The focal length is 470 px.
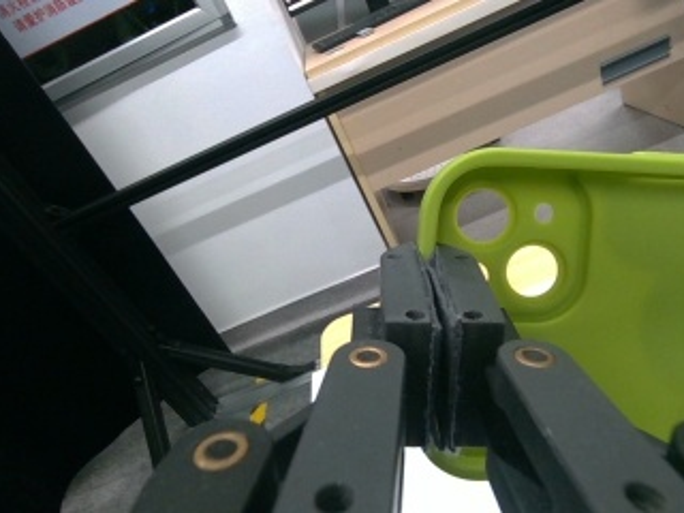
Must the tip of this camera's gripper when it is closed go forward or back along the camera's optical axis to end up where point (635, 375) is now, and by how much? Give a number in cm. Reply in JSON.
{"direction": "back", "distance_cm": 1.9}

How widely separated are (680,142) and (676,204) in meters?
1.905

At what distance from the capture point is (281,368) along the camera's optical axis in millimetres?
1367

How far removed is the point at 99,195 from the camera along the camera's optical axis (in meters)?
1.157

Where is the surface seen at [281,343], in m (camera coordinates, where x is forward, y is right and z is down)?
(1.659, -0.210, 0.305)

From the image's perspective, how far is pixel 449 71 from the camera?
1314mm

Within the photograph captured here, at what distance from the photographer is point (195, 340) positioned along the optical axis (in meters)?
1.388

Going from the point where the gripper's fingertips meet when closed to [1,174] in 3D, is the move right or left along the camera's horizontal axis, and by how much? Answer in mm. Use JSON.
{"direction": "left", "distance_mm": 767}

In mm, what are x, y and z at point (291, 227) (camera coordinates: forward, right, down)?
(1506, -157, -93)

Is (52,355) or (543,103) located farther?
(543,103)

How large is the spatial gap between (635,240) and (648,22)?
5.146 feet

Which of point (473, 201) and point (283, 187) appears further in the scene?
point (473, 201)

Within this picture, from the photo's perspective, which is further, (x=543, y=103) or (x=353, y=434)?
(x=543, y=103)

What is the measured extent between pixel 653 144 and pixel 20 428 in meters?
2.153

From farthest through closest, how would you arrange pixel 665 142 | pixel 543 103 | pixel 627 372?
pixel 665 142, pixel 543 103, pixel 627 372

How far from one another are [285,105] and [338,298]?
2.248 feet

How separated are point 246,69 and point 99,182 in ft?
1.543

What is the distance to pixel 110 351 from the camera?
1.340 metres

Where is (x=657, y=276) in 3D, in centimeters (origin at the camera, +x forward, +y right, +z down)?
(9.0, 6.5, 0.4)

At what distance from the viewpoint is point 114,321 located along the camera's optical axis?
1.240m

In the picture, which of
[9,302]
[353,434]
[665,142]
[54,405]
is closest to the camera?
[353,434]

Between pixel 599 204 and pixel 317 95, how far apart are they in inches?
50.59

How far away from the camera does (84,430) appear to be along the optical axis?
1.308 meters

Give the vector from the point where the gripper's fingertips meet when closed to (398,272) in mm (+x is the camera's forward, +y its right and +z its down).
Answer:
(-18, -7, -4)

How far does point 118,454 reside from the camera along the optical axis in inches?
54.46

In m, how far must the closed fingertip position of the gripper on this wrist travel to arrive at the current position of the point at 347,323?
0.417

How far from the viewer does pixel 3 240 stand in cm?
114.9
